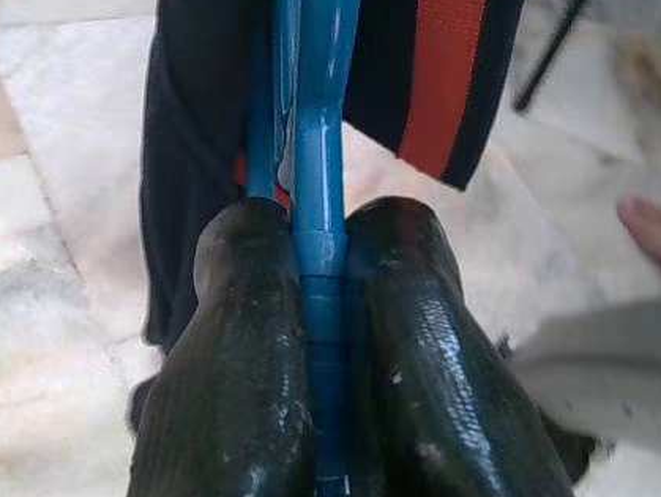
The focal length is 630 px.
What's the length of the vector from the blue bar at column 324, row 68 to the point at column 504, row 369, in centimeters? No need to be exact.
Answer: 5 centimeters
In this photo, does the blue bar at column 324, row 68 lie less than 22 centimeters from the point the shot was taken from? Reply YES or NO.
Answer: YES
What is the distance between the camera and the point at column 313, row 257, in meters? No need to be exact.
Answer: 0.09 meters
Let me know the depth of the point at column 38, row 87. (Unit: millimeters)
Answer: 855 millimeters
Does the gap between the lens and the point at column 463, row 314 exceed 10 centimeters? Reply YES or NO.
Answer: NO
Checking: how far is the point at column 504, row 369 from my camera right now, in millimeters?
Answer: 67 millimeters
